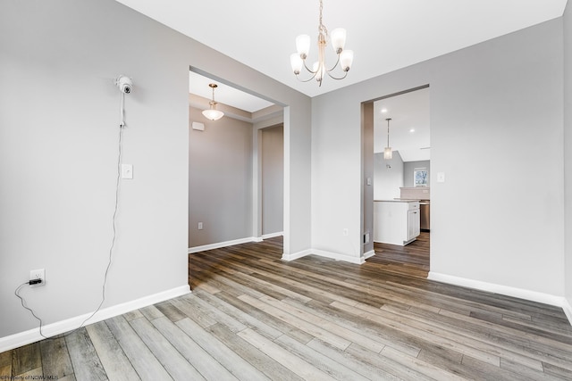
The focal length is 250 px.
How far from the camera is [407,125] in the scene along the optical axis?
6266 millimetres

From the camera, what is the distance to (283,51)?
2.79m

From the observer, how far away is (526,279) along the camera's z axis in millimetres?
2355

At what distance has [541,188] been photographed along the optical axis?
2.29m

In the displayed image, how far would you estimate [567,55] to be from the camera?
2061mm

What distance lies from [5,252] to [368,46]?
11.6 ft

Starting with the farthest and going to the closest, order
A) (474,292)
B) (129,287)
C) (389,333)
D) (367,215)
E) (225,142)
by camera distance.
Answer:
(225,142), (367,215), (474,292), (129,287), (389,333)

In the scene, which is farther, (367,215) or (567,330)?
(367,215)

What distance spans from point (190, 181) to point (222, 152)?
2.79 ft

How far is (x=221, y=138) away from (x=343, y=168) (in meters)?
2.38

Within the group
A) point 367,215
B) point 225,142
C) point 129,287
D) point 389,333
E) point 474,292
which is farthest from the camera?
point 225,142

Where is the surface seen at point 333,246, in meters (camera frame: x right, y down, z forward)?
(0.74, 0.88, 3.84)

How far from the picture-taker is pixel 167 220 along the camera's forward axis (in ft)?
7.75

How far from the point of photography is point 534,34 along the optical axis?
233 centimetres

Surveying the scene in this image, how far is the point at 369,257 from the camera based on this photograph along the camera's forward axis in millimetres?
3814

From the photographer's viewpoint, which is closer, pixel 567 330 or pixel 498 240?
pixel 567 330

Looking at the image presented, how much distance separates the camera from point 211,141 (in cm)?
450

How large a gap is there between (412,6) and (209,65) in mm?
2016

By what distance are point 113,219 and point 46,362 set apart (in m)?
0.96

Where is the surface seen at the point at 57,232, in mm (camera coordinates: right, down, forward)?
(-1639, 302, 1772)

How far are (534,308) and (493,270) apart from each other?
16.6 inches

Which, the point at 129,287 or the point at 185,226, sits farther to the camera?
the point at 185,226

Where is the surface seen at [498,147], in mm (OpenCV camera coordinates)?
(2141, -433, 2490)
